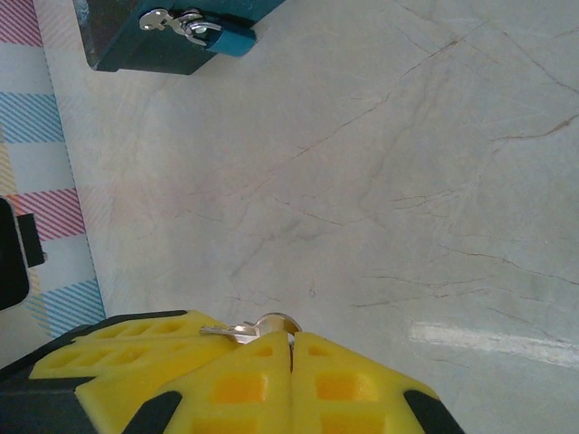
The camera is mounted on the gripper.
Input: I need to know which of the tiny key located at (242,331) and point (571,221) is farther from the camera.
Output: Point (571,221)
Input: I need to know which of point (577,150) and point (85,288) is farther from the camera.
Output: Point (85,288)
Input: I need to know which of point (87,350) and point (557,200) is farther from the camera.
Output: Point (557,200)
